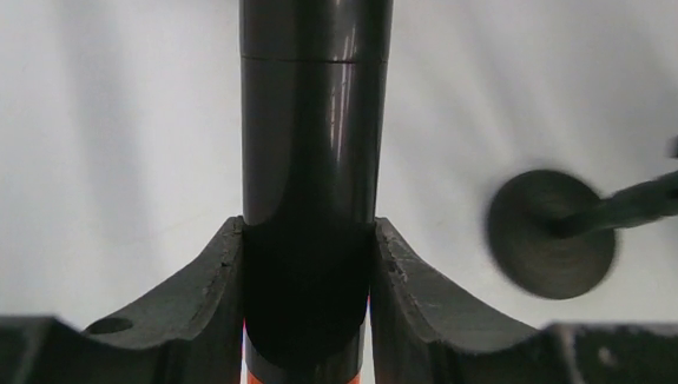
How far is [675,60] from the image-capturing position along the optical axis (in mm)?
483

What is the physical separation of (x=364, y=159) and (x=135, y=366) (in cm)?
7.6

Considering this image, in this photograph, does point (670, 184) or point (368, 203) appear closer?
point (368, 203)

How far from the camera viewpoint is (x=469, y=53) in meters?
0.477

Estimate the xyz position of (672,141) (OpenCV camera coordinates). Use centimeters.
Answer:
(30.2, -4.6, 46.5)

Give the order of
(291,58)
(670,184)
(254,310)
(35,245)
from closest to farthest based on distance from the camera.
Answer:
(291,58) → (254,310) → (670,184) → (35,245)

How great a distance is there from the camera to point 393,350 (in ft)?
0.340

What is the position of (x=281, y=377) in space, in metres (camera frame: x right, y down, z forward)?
(-0.015, 0.047, 0.130)

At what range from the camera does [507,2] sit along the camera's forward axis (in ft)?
1.609

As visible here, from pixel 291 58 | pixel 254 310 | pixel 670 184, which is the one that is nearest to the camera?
pixel 291 58

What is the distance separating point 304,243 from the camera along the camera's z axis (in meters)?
0.117

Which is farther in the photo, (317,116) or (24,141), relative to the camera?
(24,141)

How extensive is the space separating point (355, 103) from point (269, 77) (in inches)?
0.76

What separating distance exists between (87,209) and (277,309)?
36.9cm

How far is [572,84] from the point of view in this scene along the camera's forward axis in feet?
1.555

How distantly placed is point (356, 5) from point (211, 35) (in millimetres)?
405

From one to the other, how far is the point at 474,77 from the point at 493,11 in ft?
0.243

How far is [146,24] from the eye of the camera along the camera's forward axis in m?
0.471

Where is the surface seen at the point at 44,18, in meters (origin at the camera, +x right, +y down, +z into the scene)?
(-0.285, -0.168, 0.468)

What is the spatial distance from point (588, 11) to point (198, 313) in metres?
0.527

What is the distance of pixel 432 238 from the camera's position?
438 mm

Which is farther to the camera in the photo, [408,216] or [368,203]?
[408,216]

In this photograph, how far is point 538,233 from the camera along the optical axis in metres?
0.426
